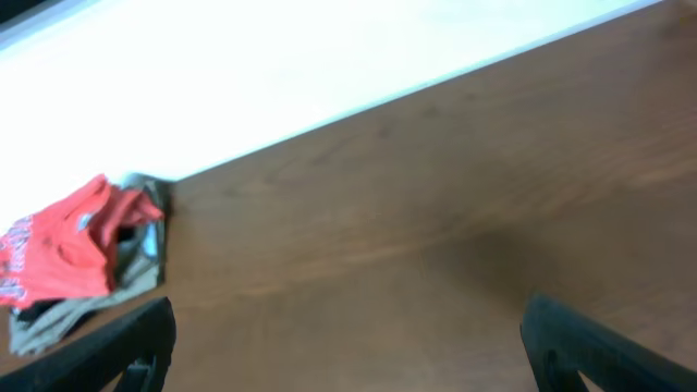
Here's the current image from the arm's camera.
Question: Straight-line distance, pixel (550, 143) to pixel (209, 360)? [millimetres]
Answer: ~588 mm.

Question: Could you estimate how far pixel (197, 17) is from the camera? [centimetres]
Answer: ~54.4 cm.

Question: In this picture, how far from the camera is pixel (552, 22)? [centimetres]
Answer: ~61.2 cm.

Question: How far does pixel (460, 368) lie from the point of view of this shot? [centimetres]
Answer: ~38.5 cm.

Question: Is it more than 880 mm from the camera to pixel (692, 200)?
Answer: No.

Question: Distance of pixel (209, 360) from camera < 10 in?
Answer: No.

